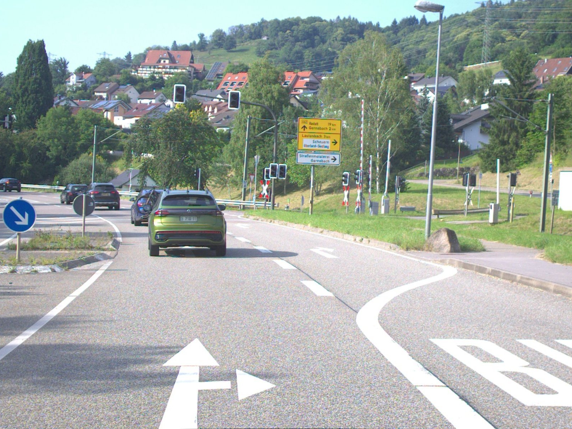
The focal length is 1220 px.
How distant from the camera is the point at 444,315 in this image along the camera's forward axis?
15.7 m

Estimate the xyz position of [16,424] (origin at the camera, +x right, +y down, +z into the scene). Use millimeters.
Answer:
(-1816, 1410, 8265)

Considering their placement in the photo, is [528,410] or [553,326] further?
[553,326]

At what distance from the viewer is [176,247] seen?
85.7 ft

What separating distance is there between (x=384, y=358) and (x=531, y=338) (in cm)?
266

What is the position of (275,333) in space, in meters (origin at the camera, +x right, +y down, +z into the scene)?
(-0.12, 1.30, 13.53)

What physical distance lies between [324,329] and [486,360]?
280 centimetres

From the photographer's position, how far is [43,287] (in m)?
19.1

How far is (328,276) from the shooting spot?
22435 millimetres

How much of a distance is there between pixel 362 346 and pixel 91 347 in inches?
107

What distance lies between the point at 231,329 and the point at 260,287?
18.9 feet

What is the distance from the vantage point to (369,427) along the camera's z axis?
822 centimetres

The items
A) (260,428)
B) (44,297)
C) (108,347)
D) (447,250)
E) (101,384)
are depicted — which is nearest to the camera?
(260,428)

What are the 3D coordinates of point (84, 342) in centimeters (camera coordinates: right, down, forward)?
(-206, 130, 1252)

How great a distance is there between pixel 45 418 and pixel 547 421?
3475 millimetres

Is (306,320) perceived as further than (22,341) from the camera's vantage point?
Yes

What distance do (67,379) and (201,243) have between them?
16127 millimetres

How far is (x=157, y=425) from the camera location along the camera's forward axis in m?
8.28

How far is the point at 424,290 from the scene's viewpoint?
1960 centimetres

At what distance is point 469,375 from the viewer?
1062 cm

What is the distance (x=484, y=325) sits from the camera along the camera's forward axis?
1473 cm

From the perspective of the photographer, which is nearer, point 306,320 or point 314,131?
point 306,320

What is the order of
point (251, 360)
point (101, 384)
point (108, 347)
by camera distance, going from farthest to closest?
point (108, 347)
point (251, 360)
point (101, 384)
